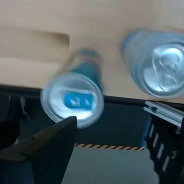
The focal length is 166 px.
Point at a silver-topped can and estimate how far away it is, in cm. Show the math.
Position in the image: (167, 63)
Endpoints: (155, 96), (162, 32)
Apparent size = sqrt((162 - 155)**2 + (96 - 32)**2) = 64 px
Actual size ~ 6.2 cm
Distance from the camera = focal length * actual size / apparent size = 166 * 6.2 / 64 = 16.1 cm
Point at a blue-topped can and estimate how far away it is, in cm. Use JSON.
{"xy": [73, 100], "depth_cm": 14.7}
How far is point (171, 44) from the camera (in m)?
0.147
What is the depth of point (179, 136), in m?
0.349
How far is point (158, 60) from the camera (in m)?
0.150
